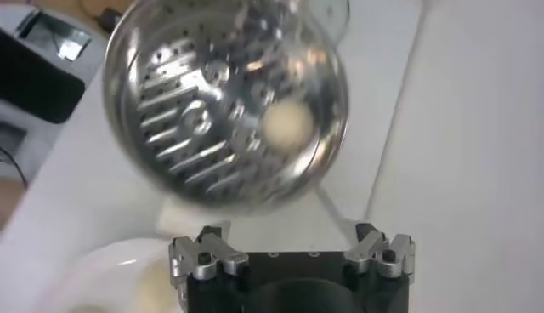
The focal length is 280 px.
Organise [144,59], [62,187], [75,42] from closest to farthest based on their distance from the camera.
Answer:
[144,59] < [62,187] < [75,42]

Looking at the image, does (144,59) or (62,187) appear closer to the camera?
(144,59)

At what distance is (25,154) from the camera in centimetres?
87.5

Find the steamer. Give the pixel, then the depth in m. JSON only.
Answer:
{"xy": [212, 102], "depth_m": 0.398}

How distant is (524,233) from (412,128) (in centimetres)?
41.6

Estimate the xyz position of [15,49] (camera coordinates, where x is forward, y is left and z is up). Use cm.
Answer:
(75.2, 69.9, 30.3)

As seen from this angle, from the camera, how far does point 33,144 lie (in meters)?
0.882

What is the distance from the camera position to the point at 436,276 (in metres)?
0.631

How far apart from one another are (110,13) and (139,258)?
4.044 ft

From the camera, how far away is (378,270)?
14.8 centimetres

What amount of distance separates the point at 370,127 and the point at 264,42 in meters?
0.345

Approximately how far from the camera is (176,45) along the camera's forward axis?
1.257 feet

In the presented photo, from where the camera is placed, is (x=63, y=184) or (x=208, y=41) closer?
(x=208, y=41)

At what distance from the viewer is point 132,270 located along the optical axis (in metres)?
0.462

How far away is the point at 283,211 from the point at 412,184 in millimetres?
320

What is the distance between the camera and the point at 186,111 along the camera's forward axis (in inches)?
15.31

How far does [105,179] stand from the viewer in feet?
1.578

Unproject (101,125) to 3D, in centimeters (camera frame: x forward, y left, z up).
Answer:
(49.2, 30.6, 6.4)
